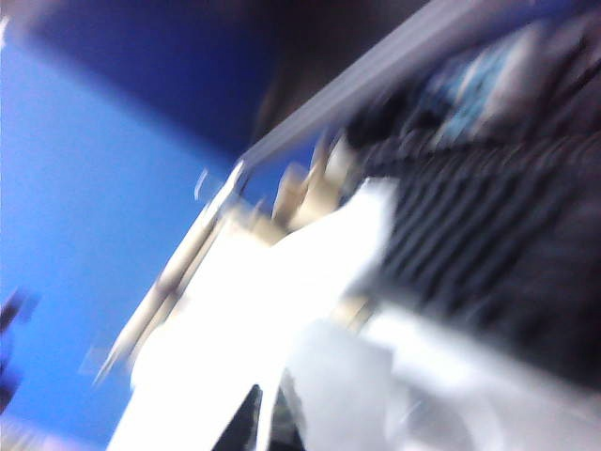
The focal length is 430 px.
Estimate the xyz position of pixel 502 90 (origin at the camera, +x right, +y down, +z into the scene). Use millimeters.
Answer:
(139, -94, 304)

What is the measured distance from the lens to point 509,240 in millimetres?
208

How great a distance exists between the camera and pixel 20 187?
1.692 ft

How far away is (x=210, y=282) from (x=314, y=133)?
165 mm

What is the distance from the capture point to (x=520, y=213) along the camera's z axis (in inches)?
8.26

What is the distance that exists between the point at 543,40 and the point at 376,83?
0.571 ft

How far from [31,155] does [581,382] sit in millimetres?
579

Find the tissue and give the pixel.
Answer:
(254, 319)

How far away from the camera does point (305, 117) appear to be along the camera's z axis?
0.834 ft

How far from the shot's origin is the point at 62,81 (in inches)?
20.52

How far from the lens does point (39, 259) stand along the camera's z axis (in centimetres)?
52.8

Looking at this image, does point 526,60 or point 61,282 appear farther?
point 61,282

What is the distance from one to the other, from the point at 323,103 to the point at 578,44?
0.174 meters

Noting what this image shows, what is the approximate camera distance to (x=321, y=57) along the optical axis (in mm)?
203

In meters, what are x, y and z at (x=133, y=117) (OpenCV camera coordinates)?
(-0.221, -0.136, 0.550)

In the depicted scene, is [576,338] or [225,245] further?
[225,245]

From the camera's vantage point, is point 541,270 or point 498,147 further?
point 498,147

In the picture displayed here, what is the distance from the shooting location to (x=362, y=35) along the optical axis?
0.586ft
